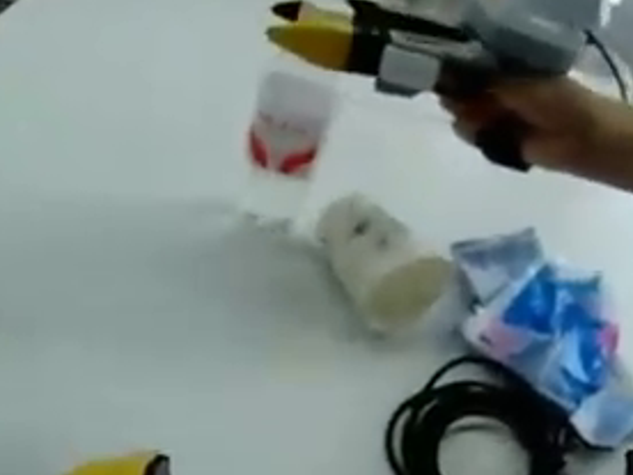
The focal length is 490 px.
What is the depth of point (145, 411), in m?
0.233
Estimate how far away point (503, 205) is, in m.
0.529
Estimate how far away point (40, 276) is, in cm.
26.1
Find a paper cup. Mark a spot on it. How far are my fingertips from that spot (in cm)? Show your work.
Where the fingertips would meet: at (370, 440), depth ≈ 12.4 cm
Paper cup: at (393, 276), depth ≈ 30.0 cm
Forward = object depth - fingertip depth = 30.0 - 12.4 = 17.6 cm
Right of the fingertips ≈ 1.0 cm
Down from the fingertips ≈ -3.6 cm
Straight-line distance = sqrt(forward^2 + right^2 + down^2) = sqrt(17.6^2 + 1.0^2 + (-3.6)^2) = 18.0 cm
